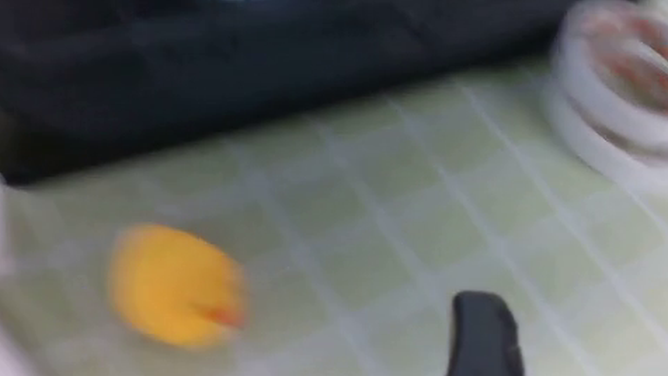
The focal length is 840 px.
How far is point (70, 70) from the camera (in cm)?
39.3
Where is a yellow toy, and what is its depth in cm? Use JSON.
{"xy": [174, 284], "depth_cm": 34.0}
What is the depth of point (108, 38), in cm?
41.5
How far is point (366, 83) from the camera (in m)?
0.448
